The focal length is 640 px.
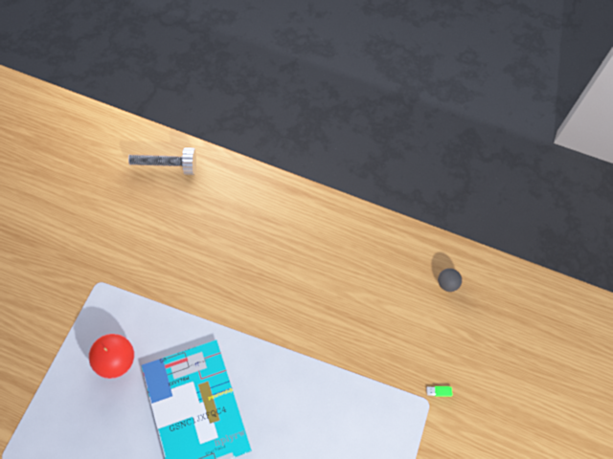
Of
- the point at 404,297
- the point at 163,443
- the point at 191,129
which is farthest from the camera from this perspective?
the point at 191,129

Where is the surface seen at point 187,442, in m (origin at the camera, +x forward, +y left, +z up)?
(0.942, 0.176, -0.315)

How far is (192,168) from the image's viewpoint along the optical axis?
113.2 centimetres

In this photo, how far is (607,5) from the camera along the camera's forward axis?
2.22m

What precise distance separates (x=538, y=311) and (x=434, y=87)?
3.723 ft

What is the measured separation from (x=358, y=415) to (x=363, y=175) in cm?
100.9

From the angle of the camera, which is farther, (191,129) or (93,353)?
(191,129)

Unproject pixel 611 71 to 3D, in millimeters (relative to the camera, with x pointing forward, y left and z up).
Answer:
(1638, -785, 408)

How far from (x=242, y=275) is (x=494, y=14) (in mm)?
1564

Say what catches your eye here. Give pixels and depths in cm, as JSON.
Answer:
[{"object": "plug", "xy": [440, 391], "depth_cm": 99.2}, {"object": "bolt", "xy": [168, 161], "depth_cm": 113.6}, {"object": "book", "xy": [195, 405], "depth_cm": 96.6}, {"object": "ball", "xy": [449, 279], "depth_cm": 104.3}]

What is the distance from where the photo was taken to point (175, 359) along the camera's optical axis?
1.00 meters

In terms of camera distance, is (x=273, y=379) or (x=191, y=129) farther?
(x=191, y=129)

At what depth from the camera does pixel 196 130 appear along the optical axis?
1.93 meters

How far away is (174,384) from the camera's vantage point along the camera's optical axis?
97.9 cm

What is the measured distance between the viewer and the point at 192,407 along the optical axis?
0.96m

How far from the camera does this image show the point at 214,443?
0.94 m

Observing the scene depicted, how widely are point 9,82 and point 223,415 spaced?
0.78m

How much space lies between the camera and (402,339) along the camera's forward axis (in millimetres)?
1035
